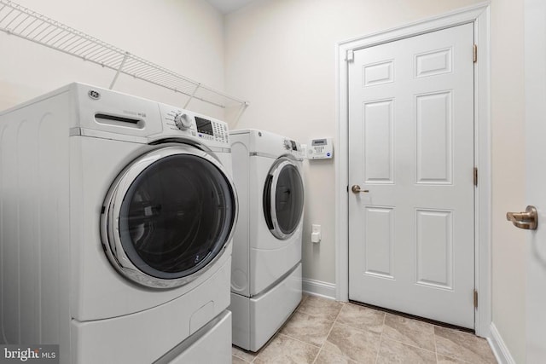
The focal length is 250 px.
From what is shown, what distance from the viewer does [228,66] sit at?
2602 mm

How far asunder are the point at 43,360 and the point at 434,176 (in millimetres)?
2141

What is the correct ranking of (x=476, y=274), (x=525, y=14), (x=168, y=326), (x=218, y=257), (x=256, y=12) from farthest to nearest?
1. (x=256, y=12)
2. (x=476, y=274)
3. (x=218, y=257)
4. (x=168, y=326)
5. (x=525, y=14)

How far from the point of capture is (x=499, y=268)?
4.63ft

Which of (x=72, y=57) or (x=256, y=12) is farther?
(x=256, y=12)

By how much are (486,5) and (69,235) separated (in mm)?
2425

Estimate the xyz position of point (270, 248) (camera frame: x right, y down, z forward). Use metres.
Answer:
(-0.01, 0.39, 1.48)

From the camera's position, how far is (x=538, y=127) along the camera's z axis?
615mm

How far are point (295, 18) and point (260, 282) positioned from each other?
2.16m

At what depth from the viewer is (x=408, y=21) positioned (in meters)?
1.78

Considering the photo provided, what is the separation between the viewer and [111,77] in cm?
171

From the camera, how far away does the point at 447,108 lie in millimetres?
1683

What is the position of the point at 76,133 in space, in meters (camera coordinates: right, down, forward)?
(-0.54, -0.13, 0.70)

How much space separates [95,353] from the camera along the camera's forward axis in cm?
73

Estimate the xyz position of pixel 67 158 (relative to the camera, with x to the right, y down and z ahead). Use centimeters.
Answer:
(-59, -7, 73)

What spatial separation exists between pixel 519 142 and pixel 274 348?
1.63 m

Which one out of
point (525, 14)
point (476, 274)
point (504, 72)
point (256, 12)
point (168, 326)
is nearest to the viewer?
point (525, 14)

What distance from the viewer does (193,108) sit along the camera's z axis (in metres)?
2.28

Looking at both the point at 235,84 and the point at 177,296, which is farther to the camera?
the point at 235,84

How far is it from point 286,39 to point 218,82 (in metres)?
0.77

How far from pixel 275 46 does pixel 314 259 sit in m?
1.93

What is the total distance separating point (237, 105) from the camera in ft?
8.34
